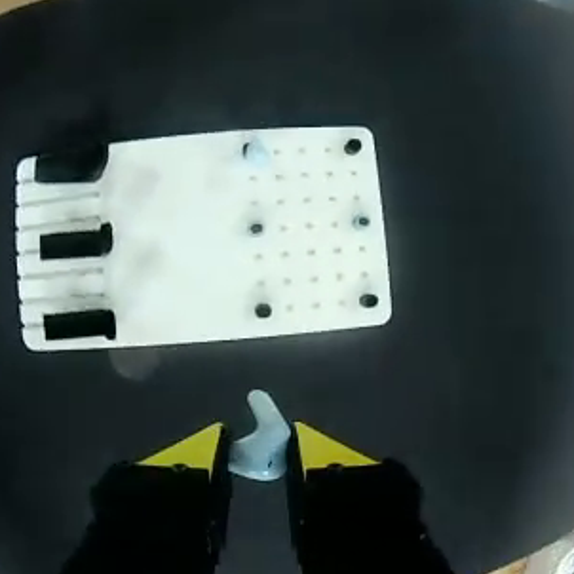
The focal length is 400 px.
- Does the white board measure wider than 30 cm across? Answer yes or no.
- no
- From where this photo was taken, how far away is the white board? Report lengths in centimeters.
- 29 cm
